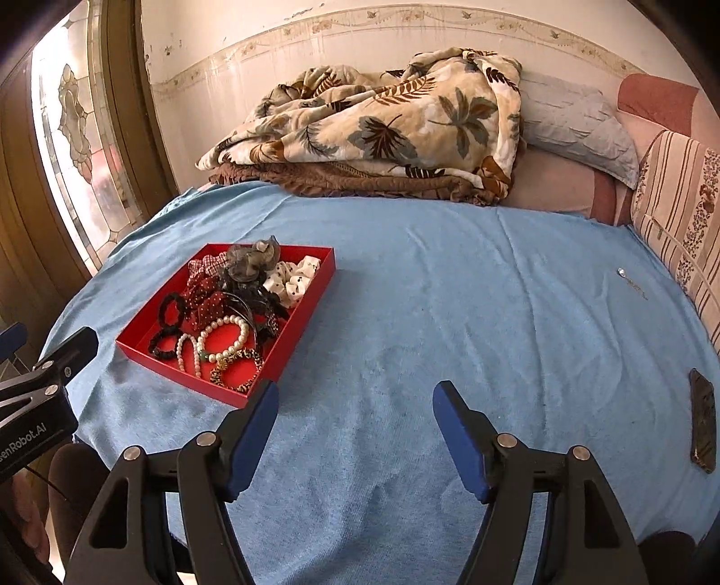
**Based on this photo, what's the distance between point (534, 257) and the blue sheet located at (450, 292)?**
~18.6cm

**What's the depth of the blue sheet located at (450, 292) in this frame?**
~33.7cm

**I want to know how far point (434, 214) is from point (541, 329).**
~31.4cm

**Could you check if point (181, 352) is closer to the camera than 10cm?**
Nope

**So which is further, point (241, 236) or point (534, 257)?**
Point (241, 236)

